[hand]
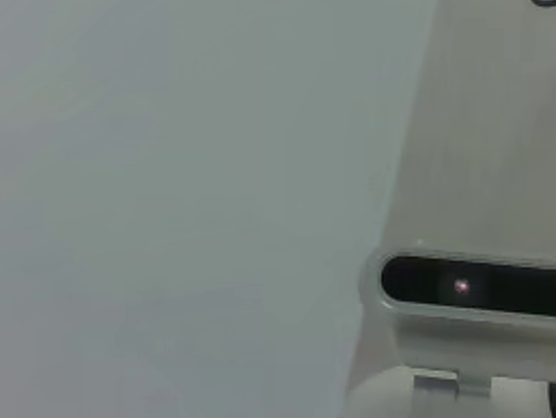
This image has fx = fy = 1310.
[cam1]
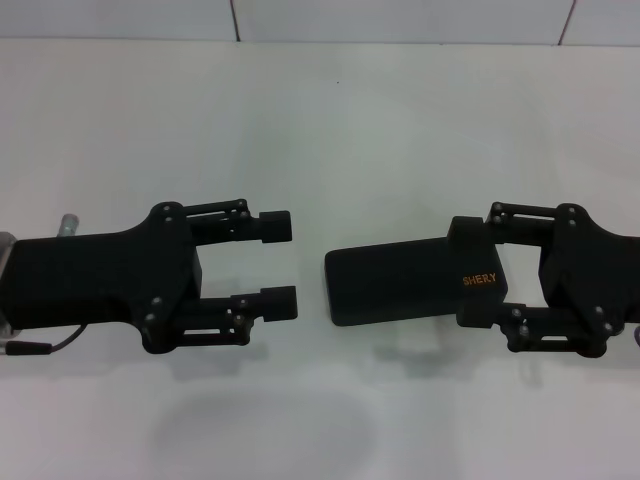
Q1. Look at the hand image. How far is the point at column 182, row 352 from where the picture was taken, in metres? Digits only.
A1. 0.884

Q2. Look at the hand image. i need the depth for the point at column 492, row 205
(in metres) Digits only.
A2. 1.891

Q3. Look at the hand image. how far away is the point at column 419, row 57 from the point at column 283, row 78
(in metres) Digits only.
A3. 0.093

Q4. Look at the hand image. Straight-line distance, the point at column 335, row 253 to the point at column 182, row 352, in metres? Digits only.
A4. 0.123

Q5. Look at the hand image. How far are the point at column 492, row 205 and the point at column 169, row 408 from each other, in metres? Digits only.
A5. 1.087

